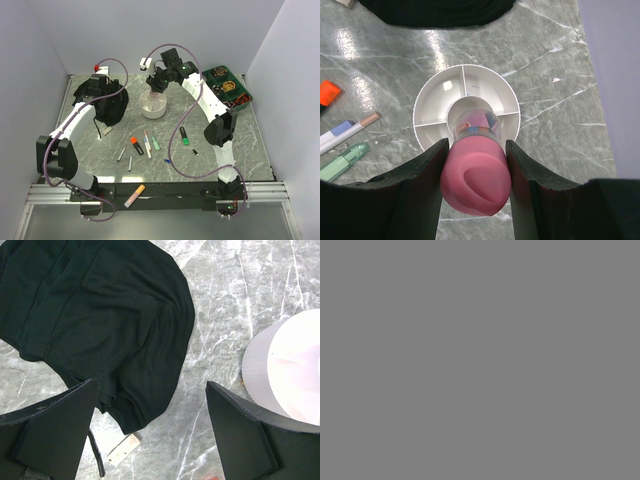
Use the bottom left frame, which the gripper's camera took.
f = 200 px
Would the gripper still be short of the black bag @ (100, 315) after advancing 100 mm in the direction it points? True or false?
True
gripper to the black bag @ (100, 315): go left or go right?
left
